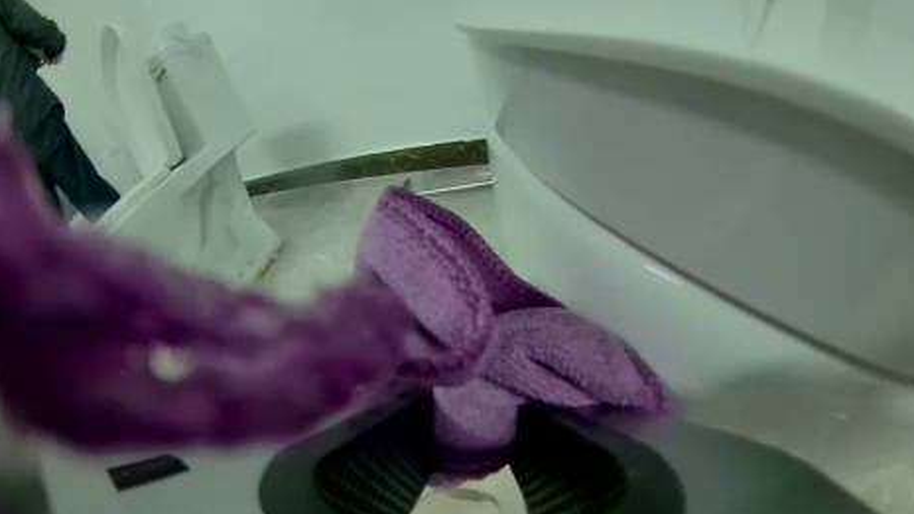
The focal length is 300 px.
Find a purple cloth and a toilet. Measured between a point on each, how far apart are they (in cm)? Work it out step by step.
Purple cloth: pixel (499, 347), depth ≈ 9.2 cm
Toilet: pixel (201, 203), depth ≈ 71.8 cm
Gap in the image plane ≈ 83.9 cm
Depth gap = 71.8 − 9.2 = 62.6 cm
Straight-line distance = √(gap in the image plane² + depth gap²) = √(83.9² + 62.6²) = 104.7 cm
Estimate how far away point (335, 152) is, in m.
1.125
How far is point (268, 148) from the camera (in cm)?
116.3
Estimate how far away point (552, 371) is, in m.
0.090
